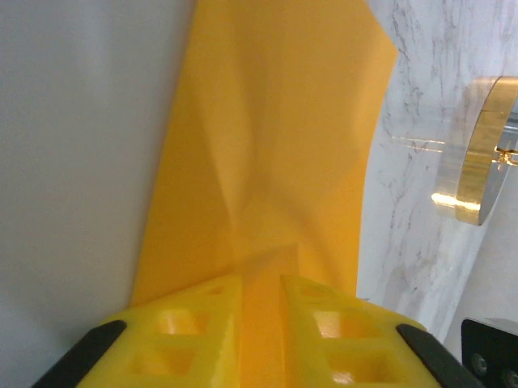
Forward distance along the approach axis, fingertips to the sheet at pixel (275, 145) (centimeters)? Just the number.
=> 1.7
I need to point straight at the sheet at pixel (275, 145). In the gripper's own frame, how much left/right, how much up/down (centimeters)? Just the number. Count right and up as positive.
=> (0.4, 4.0)
